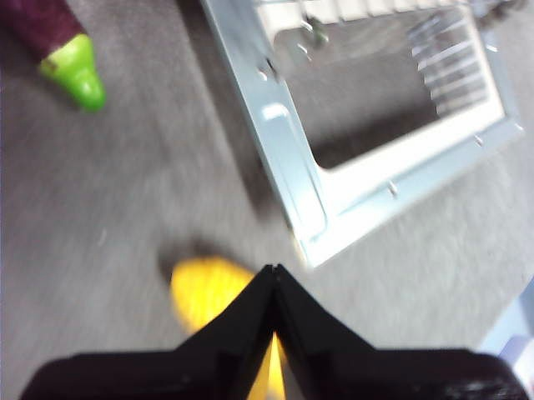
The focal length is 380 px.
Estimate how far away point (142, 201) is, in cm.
20.5
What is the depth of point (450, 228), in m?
0.361
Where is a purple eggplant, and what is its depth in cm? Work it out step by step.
Position in the image: (58, 32)
Endpoints: (38, 64), (83, 27)
Span in pixels = √((83 - 38)² + (64 - 27)²) = 58 px
True span ≈ 2.7 cm
Distance from the camera = focal length × true span / span in pixels = 380 × 2.7 / 58 = 17.7 cm
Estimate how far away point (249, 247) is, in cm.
23.6
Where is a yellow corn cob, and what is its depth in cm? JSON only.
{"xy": [205, 288], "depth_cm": 18.8}
